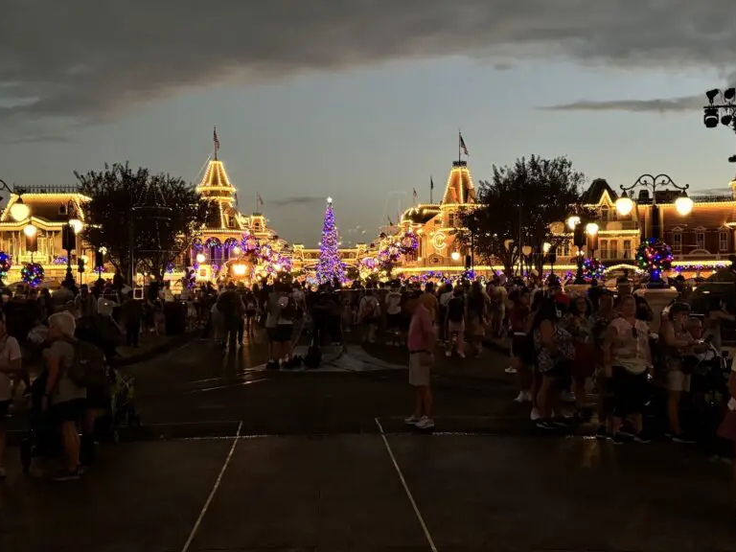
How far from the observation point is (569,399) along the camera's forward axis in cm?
1514

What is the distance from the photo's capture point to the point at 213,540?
734 cm

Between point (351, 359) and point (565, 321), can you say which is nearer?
point (565, 321)

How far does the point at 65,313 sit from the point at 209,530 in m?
3.20

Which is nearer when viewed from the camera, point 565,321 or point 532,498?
point 532,498

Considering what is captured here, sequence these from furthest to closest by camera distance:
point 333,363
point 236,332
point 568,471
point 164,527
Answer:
point 236,332 > point 333,363 > point 568,471 > point 164,527

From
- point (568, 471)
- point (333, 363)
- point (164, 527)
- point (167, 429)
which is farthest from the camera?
point (333, 363)

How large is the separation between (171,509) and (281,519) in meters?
1.04

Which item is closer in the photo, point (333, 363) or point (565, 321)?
point (565, 321)

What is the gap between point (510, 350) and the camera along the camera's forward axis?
2320 centimetres

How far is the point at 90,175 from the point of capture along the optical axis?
60543mm

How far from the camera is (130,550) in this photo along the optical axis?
711 cm

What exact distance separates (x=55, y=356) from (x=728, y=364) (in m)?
7.77

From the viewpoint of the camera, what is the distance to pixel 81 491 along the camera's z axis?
29.9 feet

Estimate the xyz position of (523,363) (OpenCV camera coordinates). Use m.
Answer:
(2.25, 1.27, 14.39)

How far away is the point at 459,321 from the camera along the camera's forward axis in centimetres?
2369

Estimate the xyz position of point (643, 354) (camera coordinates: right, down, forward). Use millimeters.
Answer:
(3095, 878, 11215)

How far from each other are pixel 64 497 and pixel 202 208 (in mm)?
55373

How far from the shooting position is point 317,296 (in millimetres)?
23694

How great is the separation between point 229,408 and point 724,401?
7.15 meters

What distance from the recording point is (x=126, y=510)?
8.34 m

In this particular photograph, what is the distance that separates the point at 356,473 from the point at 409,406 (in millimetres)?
4950

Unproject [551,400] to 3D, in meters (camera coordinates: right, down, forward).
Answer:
(2.37, 1.60, 12.86)
